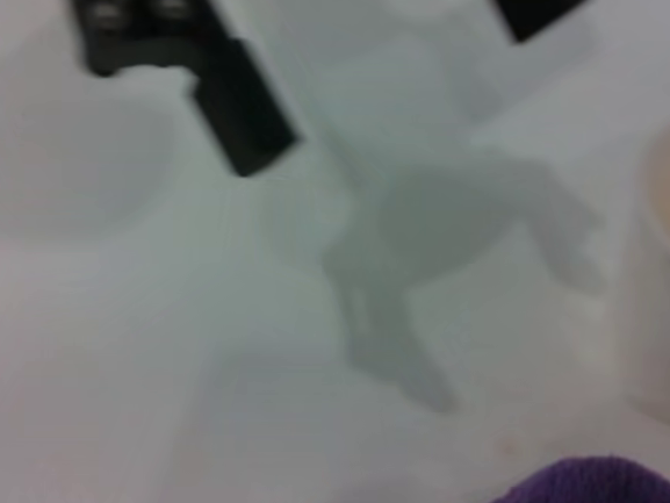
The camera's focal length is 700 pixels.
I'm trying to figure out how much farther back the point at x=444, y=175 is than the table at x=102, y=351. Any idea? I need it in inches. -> 1.5
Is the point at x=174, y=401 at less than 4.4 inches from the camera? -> No.
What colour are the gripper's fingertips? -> Black
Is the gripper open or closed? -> The gripper is open, with a wide gap between its fingers.
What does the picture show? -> A blurry view of a pale surface with the gripper's dark fingers at the top, its shadow below, a whitish rounded object at the right edge and something purple at the bottom.
